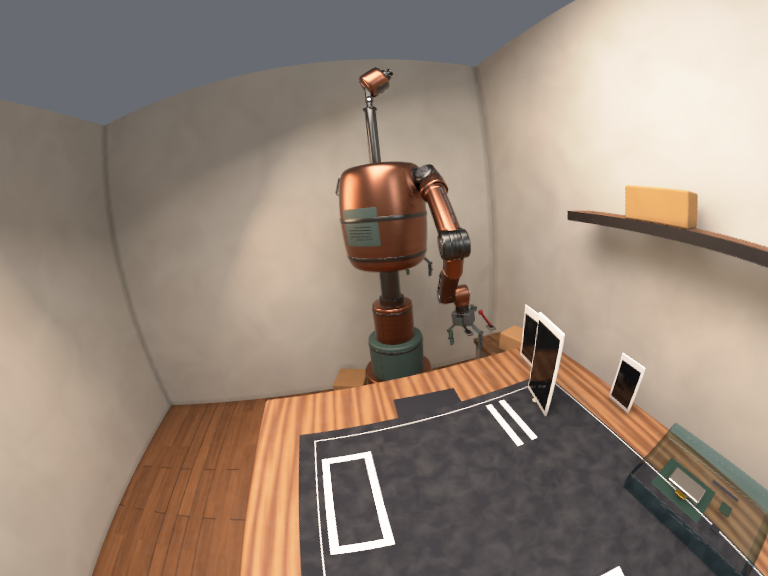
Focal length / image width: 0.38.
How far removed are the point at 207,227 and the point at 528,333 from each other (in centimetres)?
194.3

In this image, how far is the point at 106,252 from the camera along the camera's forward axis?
4.585 ft

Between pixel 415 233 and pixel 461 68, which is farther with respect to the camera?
pixel 461 68

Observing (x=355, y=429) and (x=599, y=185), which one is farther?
(x=599, y=185)

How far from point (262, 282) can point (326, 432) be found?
1.312 meters

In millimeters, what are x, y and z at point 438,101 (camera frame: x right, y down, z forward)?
(384, -1315, 1728)

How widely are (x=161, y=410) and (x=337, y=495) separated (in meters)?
2.166

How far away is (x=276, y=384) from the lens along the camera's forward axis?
2.080 meters

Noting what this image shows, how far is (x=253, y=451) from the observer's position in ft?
5.038

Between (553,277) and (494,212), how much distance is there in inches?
28.92

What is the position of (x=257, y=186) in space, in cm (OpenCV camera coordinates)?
(-81.4, -65.3, 166.6)

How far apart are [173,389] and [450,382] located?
2282 mm

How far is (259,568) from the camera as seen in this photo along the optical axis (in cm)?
37.4

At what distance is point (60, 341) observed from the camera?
869 mm

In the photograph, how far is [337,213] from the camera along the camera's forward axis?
1.827 metres

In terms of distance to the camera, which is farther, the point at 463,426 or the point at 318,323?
the point at 318,323

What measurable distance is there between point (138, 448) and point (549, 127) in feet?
10.994

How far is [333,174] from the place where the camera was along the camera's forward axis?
174.9cm

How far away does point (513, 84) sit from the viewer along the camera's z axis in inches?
54.40

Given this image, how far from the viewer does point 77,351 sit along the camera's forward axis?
100.0 centimetres

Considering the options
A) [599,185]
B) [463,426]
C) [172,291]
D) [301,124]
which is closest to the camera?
[463,426]

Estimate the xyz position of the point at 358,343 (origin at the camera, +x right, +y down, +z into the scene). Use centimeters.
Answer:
(-18.9, 41.2, 211.9)

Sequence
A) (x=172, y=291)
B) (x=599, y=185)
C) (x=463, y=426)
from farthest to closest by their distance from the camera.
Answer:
(x=172, y=291) > (x=599, y=185) > (x=463, y=426)
